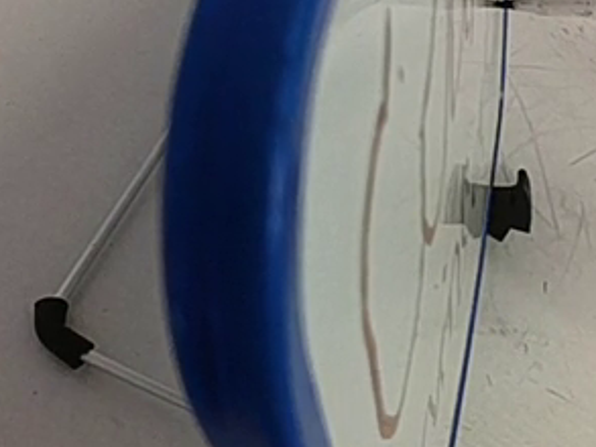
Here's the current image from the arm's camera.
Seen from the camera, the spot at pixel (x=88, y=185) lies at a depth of 264 millimetres.
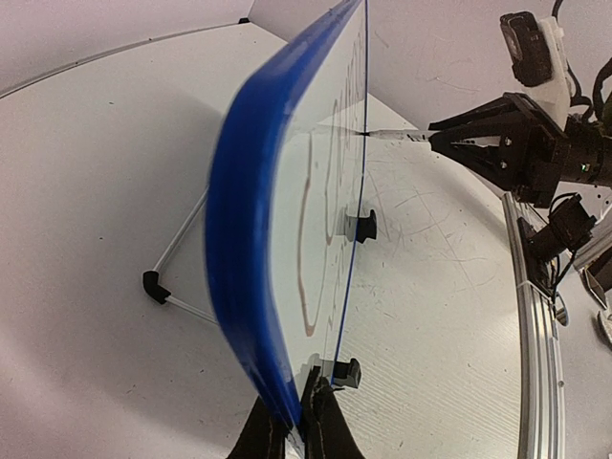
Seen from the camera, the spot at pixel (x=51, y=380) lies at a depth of 143 millimetres.
